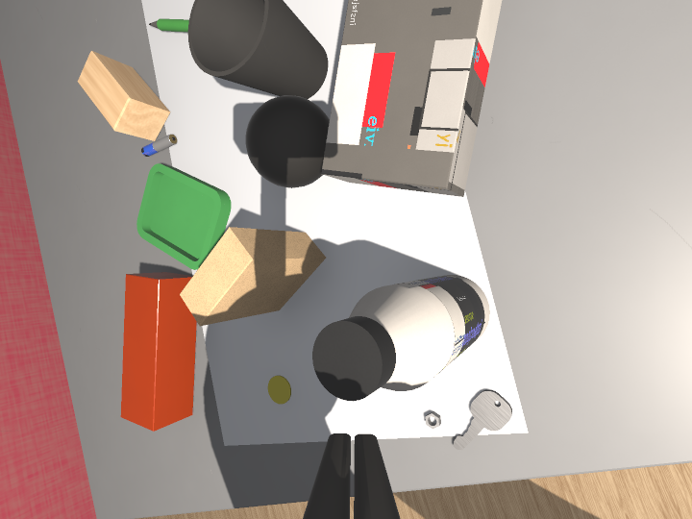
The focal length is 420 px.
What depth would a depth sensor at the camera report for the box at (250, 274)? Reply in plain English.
It's roughly 10.9 in from the lens.

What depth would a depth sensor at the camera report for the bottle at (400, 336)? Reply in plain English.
It's roughly 6.6 in from the lens.

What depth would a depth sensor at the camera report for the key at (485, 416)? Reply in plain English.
It's roughly 10.9 in from the lens.

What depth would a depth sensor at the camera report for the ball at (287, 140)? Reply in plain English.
It's roughly 11.1 in from the lens.

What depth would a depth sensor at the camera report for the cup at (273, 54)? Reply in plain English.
It's roughly 10.8 in from the lens.

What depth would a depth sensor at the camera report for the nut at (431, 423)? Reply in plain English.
It's roughly 11.7 in from the lens.

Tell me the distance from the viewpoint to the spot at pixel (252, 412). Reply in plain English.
Estimated at 15.0 in.

